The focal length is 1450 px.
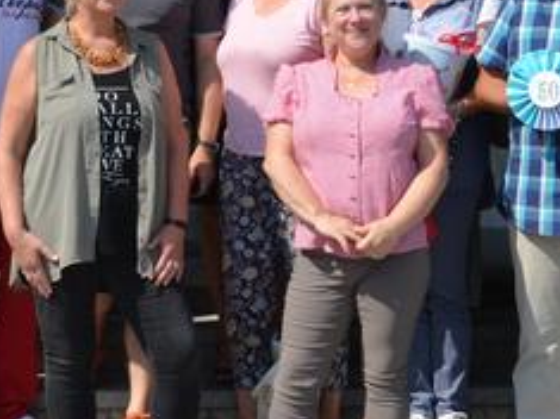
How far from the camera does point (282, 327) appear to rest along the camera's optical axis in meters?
4.53

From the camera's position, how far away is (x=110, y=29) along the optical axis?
4.33m

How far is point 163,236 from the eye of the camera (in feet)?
14.0

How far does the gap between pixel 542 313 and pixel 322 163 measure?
0.79 m

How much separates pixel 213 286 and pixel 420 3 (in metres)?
1.25

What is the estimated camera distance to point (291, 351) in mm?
4262

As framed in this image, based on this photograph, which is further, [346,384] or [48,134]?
[346,384]

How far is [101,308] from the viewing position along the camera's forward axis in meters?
4.93

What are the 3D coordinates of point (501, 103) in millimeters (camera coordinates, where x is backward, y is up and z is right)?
(-4240, 313, 652)

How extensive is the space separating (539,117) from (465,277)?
813 millimetres

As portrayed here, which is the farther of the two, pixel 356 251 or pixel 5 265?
pixel 5 265

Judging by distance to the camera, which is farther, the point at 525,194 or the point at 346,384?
the point at 346,384

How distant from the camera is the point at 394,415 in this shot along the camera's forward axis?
424cm

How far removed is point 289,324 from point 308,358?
12 cm

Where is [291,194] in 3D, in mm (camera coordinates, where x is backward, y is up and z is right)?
(-4132, 44, 34)

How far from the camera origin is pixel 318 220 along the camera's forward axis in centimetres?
409

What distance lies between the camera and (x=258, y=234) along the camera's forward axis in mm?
4595

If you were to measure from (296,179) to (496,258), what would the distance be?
291cm

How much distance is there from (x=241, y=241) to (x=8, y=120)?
0.81 meters

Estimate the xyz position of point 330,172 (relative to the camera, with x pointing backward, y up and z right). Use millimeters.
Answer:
(-4158, 105, 143)

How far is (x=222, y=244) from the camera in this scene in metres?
4.77
